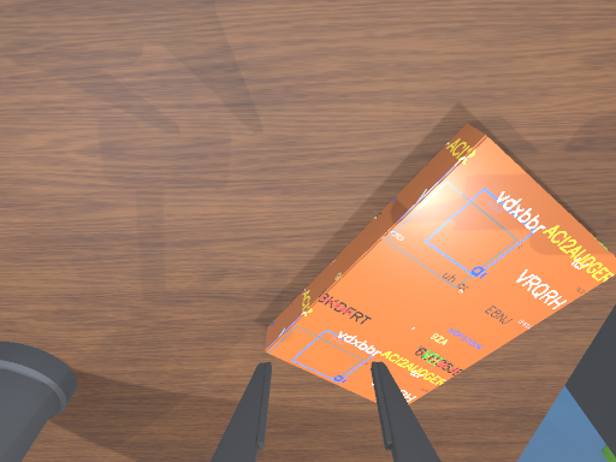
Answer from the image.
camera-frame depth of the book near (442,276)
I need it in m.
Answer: 0.213 m.
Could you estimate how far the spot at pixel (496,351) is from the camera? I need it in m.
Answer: 0.290 m.
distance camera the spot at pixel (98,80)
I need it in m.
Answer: 0.173 m.
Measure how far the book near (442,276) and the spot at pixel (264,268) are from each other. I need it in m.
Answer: 0.121 m.
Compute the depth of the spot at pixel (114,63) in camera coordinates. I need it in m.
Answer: 0.169 m.
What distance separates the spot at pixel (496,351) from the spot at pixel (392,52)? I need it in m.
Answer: 0.261 m.
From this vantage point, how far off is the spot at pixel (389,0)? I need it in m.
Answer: 0.155 m.
